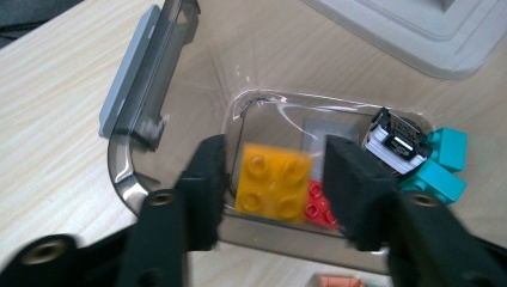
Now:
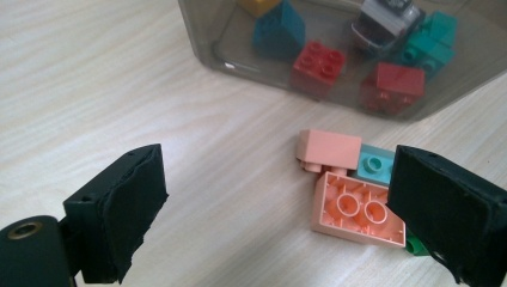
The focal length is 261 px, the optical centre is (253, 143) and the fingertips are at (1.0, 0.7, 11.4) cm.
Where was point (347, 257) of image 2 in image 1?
out of view
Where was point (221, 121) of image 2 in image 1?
[247, 267]
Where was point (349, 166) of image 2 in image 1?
out of view
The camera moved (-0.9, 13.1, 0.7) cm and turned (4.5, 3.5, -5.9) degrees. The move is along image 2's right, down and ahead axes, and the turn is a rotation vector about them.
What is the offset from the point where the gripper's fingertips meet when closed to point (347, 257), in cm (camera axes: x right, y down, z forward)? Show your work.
Match in image 1: out of view, so can't triangulate
Depth ≈ 15.8 cm
Right of the camera = (x − centre x) × depth ÷ focal length = (347 − 253) × 15.8 ÷ 261 = 5.7 cm
Down from the camera = (y − centre y) × depth ÷ focal length = (257 − 143) × 15.8 ÷ 261 = 6.9 cm
Offset = (right, down, depth) − fingertips = (5.7, 6.9, 15.8) − (1.0, 0.7, 11.4) = (4.7, 6.2, 4.4) cm
If I closed now, would that point be between the fingertips? no
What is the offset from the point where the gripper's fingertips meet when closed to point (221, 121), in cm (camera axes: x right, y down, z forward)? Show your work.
Match in image 1: (247, 267)
Lens distortion: small
Without the rotation = (247, 267) rotated by (-4.5, -3.5, 5.9) degrees = (216, 292)
Parallax in y = 292 − 121 = 171 px
Pixels from centre = 292 − 143 = 149 px
Depth = (focal length × move down − pixels from centre × move ahead) ÷ parallax = (261 × 13.1 − 149 × 0.7) ÷ 171 = (3419.1 − 104.3) ÷ 171 = 3314.8 ÷ 171 = 19.4 cm
Right of the camera = (x − centre x) × depth ÷ focal length = (221 − 253) × 19.4 ÷ 261 = -2.4 cm
Down from the camera = (y − centre y) × depth ÷ focal length = (121 − 143) × 19.4 ÷ 261 = -1.6 cm
Offset = (right, down, depth) − fingertips = (-2.4, -1.6, 19.4) − (1.0, 0.7, 11.4) = (-3.4, -2.3, 8.0) cm
If I closed now, would that point be between the fingertips? no
